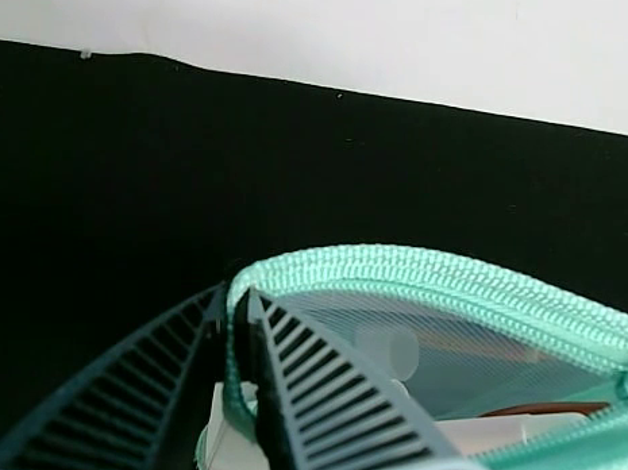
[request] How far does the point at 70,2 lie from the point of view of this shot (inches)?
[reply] 9.5 inches
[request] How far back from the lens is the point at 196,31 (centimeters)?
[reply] 25.2 centimeters
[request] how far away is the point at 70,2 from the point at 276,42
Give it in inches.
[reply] 3.4 inches
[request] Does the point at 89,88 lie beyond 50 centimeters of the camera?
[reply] no
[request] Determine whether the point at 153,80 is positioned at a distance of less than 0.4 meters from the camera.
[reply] yes
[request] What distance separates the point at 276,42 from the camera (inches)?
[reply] 10.2 inches
